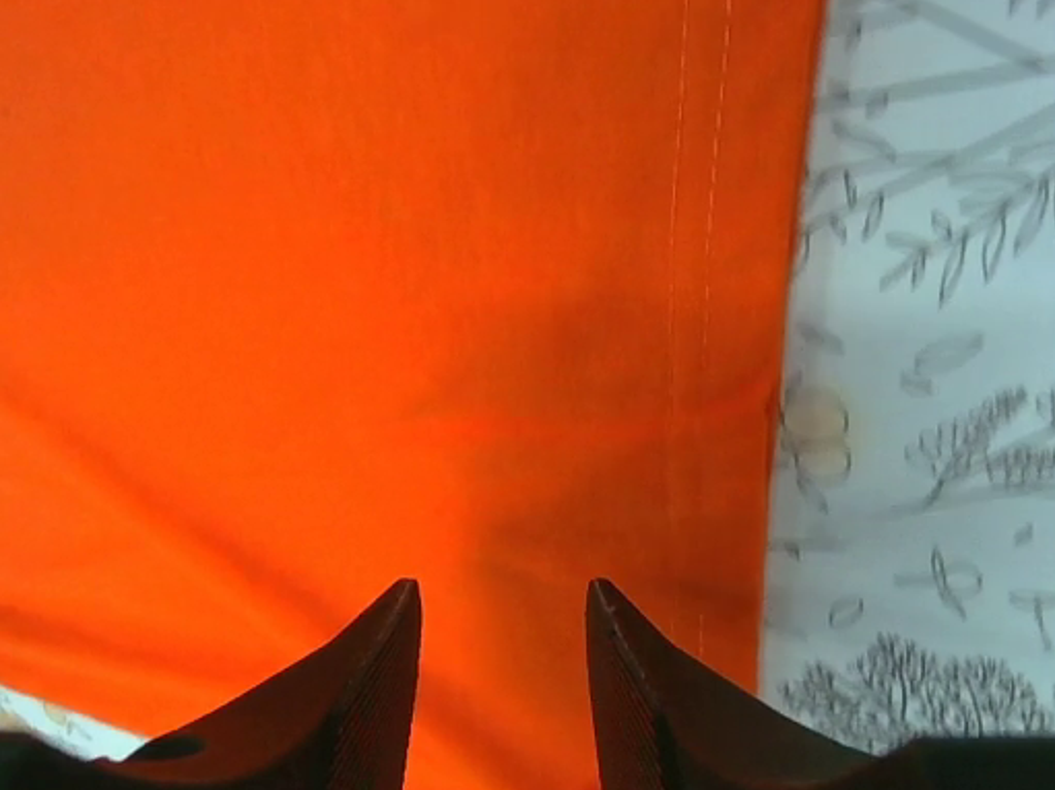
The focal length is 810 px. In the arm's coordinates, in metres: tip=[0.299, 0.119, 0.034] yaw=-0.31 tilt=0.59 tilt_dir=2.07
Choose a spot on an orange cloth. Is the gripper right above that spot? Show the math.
Orange cloth: at (267, 302)
Where the gripper would land: (550, 538)
Error right in the picture: about -0.065 m
Error up in the picture: about 0.042 m
Picture right, in the arm's axes = (cos(yaw), sin(yaw)) = (cos(-0.31), sin(-0.31)) = (0.952, -0.305)
Picture up, in the arm's axes = (-sin(yaw), cos(yaw)) = (0.305, 0.952)
Move = error right * picture right + error up * picture up = -0.065 * (0.952, -0.305) + 0.042 * (0.305, 0.952) = (-0.049, 0.060) m
Target = tip + move = (0.299, 0.119) + (-0.049, 0.060) = (0.250, 0.179) m
Distance to move = sqrt((-0.049)^2 + 0.060^2) = 0.077 m
Lined up (within 0.02 m)? 0.077 >= 0.02, so no
